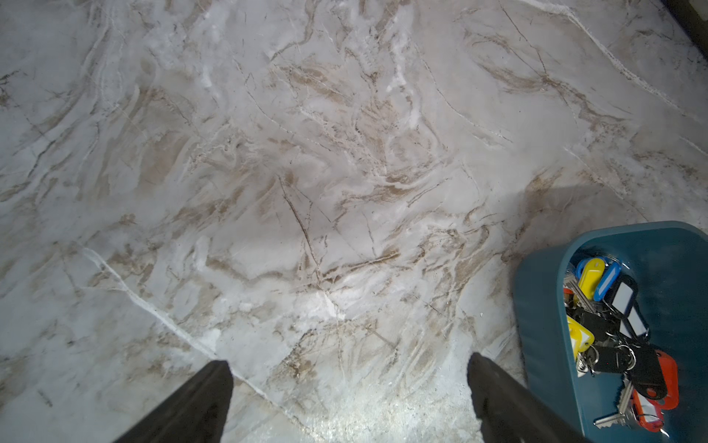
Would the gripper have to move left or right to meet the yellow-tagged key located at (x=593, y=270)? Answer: Right, judging by the image.
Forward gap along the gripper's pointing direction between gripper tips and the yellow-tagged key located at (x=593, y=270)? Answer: About 0.140 m along the axis.
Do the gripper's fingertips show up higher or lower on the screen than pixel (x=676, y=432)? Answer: The gripper's fingertips are higher in the camera image.
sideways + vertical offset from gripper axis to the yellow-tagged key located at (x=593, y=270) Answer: Shift 0.240 m to the right and 0.055 m down.
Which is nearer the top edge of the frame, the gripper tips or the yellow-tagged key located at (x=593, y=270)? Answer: The yellow-tagged key located at (x=593, y=270) is nearer the top of the frame than the gripper tips.
